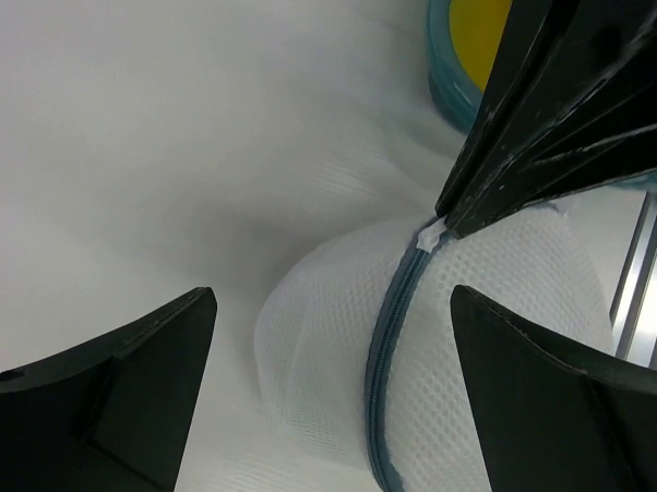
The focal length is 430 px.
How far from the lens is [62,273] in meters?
0.30

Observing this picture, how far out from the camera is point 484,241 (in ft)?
0.59

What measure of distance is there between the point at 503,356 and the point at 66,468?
0.304ft

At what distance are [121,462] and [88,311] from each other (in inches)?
9.79

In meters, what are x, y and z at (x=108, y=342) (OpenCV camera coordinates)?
(-0.049, 0.022, 0.095)

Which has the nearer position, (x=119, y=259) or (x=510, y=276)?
(x=510, y=276)

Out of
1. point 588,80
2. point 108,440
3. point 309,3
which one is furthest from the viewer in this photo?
point 309,3

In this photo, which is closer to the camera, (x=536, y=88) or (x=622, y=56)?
(x=622, y=56)

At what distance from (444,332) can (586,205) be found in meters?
0.26

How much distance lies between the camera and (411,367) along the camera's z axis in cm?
17.0

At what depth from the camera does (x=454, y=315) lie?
14.6cm

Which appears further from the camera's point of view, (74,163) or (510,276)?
(74,163)

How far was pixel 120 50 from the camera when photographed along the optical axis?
32.3 centimetres

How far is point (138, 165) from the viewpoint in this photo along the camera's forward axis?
0.32 metres

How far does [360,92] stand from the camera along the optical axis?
0.34 m

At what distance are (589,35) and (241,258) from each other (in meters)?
0.26

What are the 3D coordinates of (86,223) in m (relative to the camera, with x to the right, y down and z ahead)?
(-0.175, -0.017, 0.306)

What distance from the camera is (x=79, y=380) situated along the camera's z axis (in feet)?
0.24

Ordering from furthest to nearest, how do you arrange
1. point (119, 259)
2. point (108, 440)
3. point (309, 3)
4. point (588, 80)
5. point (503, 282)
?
point (309, 3), point (119, 259), point (503, 282), point (588, 80), point (108, 440)

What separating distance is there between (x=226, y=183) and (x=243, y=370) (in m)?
0.14

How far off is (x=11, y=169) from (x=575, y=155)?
1.154 ft

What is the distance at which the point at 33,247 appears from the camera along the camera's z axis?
300mm

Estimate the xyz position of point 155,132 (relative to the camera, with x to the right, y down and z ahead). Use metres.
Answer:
(-0.130, -0.085, 0.319)
